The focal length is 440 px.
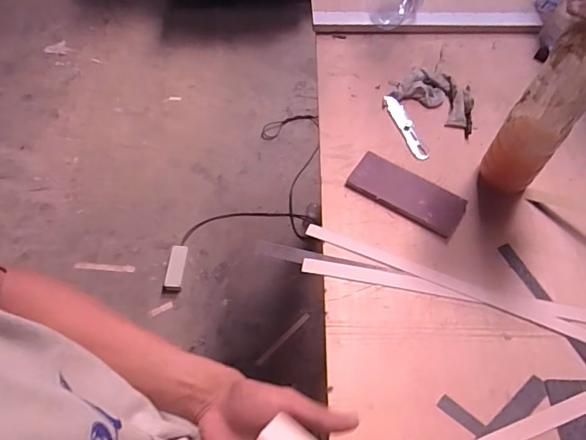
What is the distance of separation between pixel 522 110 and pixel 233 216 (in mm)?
1175

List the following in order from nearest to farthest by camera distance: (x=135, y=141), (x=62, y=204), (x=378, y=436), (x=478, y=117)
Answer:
(x=378, y=436) → (x=478, y=117) → (x=62, y=204) → (x=135, y=141)

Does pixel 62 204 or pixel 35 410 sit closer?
pixel 35 410

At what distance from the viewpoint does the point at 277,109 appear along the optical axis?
1926 millimetres

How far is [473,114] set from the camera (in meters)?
0.80

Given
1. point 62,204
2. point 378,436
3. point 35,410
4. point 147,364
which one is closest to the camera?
point 35,410

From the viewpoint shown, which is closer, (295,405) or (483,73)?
(295,405)

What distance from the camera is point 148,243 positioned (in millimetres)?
1599

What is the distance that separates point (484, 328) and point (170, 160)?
1452 millimetres

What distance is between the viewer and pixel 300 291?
4.951 feet

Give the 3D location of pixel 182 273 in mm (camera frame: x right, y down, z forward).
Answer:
(-379, 184, 1527)

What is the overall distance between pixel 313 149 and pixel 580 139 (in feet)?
3.69

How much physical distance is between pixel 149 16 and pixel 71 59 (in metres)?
0.43

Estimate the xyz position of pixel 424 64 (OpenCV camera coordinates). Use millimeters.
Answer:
(260, -307, 876)

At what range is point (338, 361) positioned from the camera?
586mm

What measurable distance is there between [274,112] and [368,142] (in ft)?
3.94

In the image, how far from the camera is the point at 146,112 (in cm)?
195.2

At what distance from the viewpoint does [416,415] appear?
21.83 inches

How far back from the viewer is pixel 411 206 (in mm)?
704

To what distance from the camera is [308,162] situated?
1.77 meters

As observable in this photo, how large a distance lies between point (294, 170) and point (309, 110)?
0.33m

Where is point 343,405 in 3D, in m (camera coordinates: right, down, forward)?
(0.063, 0.233, 0.556)

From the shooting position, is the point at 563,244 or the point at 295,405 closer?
the point at 295,405
